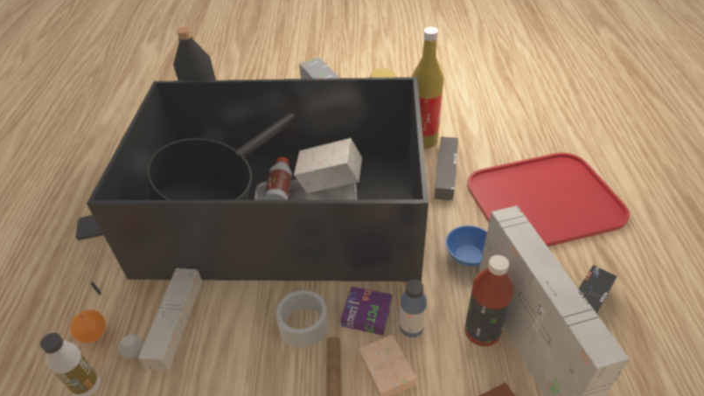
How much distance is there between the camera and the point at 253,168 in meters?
1.330

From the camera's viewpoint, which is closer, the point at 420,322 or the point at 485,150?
the point at 420,322

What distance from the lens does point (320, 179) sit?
1.211 metres

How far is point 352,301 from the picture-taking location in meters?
1.005

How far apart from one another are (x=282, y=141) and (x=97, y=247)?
0.486 metres

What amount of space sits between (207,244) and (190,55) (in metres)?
0.474

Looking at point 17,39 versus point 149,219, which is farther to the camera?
point 17,39

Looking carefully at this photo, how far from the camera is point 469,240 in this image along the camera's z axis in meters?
1.125

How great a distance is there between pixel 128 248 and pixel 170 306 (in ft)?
0.469

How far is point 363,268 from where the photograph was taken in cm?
104.3

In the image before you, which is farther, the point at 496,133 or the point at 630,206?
the point at 496,133

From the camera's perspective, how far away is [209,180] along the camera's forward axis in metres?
1.209

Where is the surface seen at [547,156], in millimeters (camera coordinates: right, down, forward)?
(475, -102, 1307)

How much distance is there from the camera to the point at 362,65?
1669 mm

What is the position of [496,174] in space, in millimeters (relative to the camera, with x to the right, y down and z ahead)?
(343, -56, 1280)

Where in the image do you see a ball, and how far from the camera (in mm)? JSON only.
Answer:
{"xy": [130, 346], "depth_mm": 940}

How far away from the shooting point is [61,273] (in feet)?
3.659

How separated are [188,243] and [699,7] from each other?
1870mm

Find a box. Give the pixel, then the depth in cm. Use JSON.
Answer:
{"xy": [328, 166], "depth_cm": 117.8}

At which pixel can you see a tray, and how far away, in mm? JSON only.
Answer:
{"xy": [551, 197], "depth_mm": 1218}
